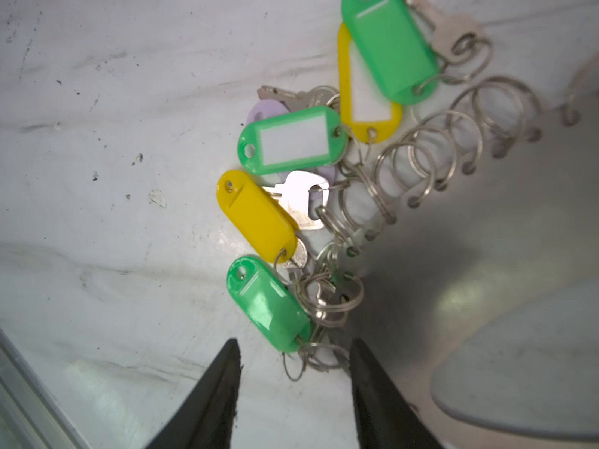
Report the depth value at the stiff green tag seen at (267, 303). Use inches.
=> Roughly 4.5 inches.
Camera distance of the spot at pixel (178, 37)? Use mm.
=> I'd say 123 millimeters.
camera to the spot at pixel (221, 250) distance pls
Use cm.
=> 12.9 centimeters, roughly.
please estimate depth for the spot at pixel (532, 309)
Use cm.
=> The spot at pixel (532, 309) sits about 9.2 centimeters away.
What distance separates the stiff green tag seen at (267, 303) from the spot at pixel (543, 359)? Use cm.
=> Close to 10.3 centimeters.
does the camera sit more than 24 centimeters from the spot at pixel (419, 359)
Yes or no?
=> no
